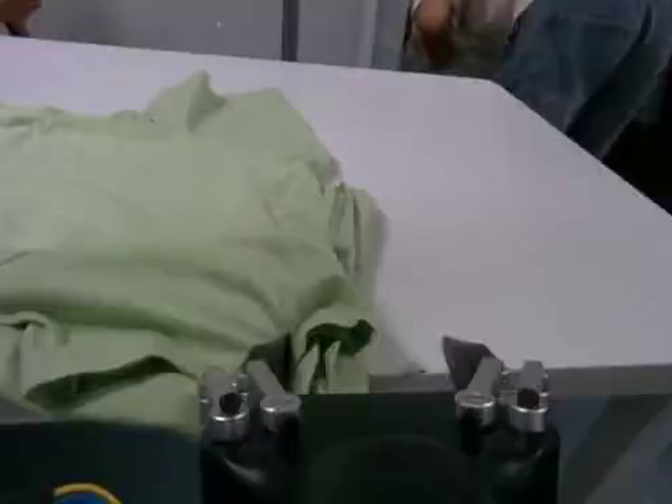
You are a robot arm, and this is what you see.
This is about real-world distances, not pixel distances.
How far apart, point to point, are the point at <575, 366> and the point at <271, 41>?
76.3 inches
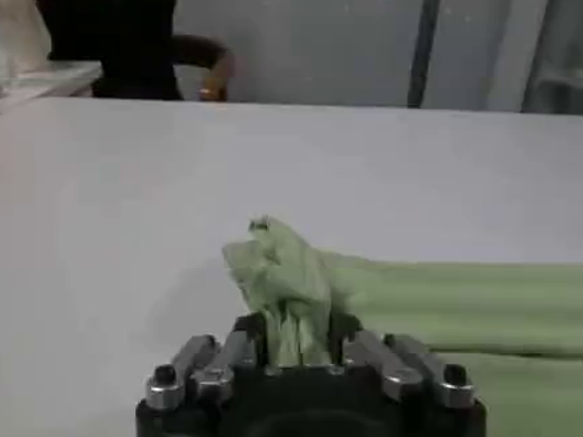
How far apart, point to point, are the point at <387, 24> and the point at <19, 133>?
61.3 inches
